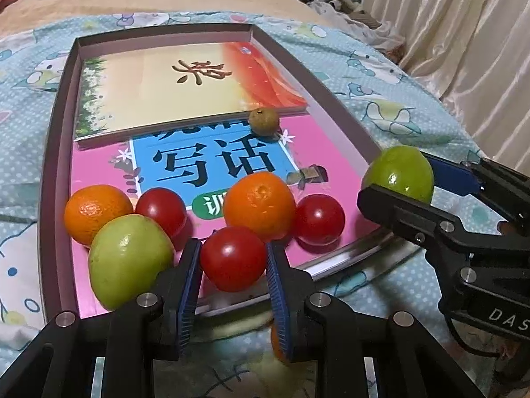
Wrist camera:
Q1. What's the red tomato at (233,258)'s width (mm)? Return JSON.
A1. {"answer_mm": 27}

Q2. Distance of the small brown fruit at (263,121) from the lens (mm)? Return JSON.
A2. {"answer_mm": 208}

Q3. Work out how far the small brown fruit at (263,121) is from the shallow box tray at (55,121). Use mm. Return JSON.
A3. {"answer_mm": 158}

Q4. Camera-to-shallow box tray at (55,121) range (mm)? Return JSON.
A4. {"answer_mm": 166}

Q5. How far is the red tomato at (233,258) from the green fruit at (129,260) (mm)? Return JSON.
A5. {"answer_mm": 42}

